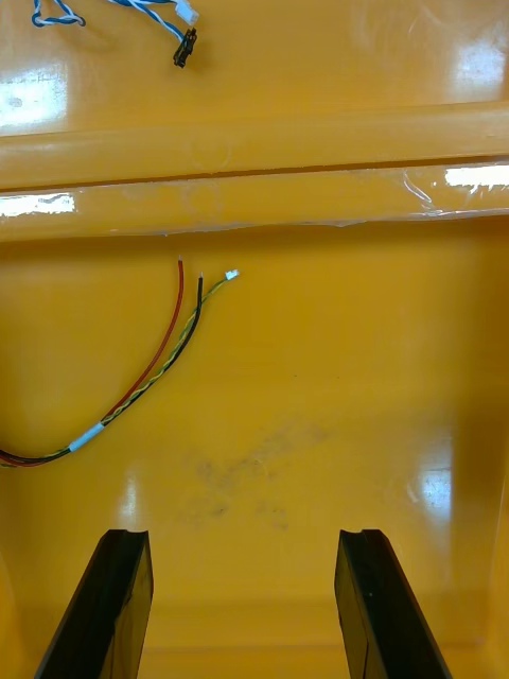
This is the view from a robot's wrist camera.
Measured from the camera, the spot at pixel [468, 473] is 235 mm away.
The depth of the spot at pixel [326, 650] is 272 mm.
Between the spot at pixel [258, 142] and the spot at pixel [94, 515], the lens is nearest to the spot at pixel [258, 142].
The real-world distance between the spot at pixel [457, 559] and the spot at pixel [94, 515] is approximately 220 mm.
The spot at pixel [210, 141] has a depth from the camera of 127 mm.
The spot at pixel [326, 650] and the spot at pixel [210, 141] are 309 mm apart.
